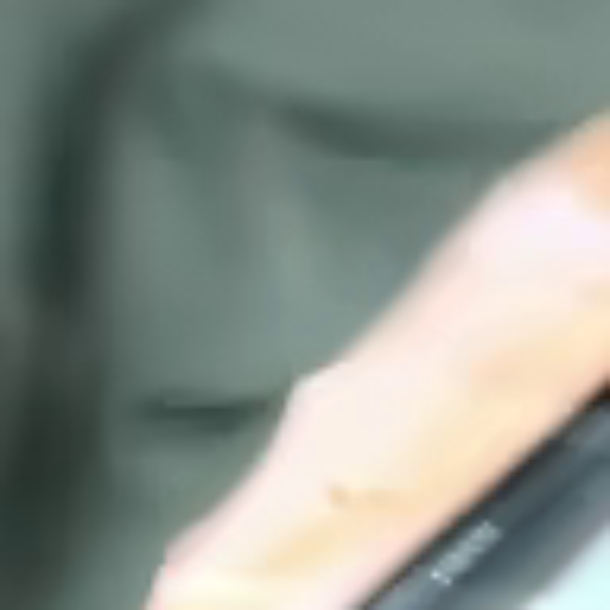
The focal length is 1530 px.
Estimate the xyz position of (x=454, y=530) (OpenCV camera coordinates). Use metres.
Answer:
(0.046, 0.070, 0.469)

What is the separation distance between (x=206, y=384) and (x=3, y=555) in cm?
6.9

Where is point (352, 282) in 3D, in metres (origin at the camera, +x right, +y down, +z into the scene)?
(0.013, -0.006, 0.417)

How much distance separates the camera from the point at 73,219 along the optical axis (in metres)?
0.353

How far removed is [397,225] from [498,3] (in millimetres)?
70

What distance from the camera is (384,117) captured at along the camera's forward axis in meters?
0.416

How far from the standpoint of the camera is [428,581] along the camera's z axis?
46.3cm

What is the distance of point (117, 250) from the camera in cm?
36.2

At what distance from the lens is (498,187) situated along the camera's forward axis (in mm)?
453

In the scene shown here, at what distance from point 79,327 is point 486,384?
155 mm

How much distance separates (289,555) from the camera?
422mm

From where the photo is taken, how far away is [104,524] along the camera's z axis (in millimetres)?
368

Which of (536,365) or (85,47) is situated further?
(536,365)

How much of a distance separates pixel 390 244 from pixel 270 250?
4.5 cm

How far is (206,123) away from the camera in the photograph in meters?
0.376

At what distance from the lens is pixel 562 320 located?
0.485 m

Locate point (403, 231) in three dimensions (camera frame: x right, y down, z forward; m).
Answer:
(0.027, -0.020, 0.429)

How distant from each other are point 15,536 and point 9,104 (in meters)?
0.098
